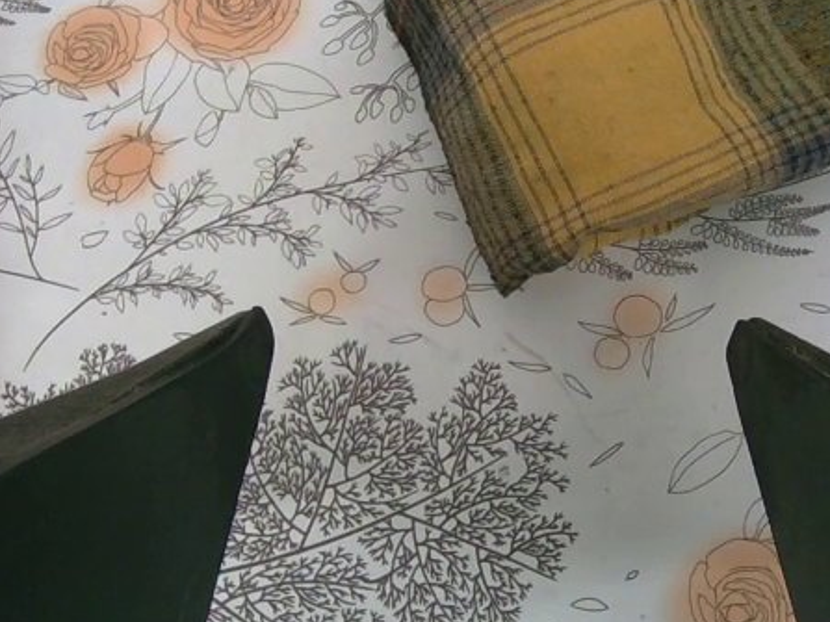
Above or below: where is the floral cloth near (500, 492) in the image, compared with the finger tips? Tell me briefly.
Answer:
The floral cloth near (500, 492) appears below the finger tips in the image.
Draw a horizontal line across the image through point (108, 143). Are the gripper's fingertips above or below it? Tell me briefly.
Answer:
In the image, the gripper's fingertips are below point (108, 143).
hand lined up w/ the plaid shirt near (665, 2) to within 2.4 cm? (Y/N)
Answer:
N.
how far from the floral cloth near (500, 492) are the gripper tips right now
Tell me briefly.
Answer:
Around 4.2 cm, I'd say.
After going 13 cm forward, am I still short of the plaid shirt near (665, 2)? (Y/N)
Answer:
N.
